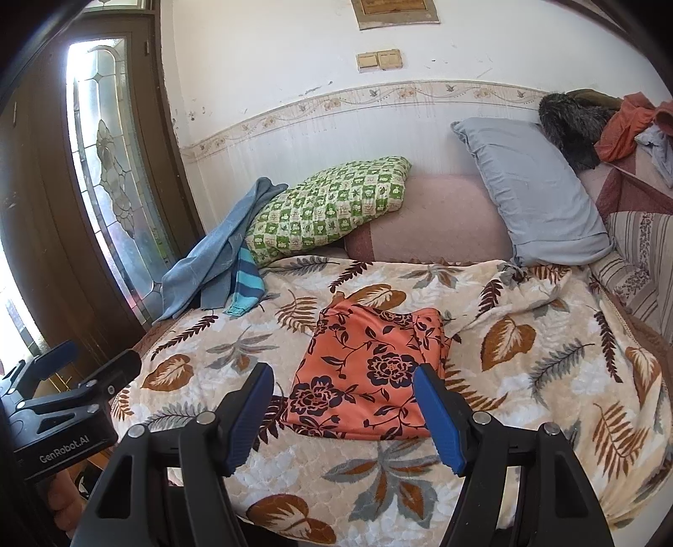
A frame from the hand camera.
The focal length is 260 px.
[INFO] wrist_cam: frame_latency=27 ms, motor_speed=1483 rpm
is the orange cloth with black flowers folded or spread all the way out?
Folded
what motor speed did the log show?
1483 rpm
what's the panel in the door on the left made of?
Leaded, patterned glass
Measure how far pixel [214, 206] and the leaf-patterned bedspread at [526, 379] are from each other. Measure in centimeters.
149.4 cm
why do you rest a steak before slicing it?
Resting lets the juices settle and thicken so less runs out when you cut it.
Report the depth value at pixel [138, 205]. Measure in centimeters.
83.7 cm
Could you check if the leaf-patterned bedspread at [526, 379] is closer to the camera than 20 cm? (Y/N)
N
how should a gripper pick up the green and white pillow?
Pinch a good handful of it near one end and lift slowly so it doesn't slip or drag the blue cloth next to it.
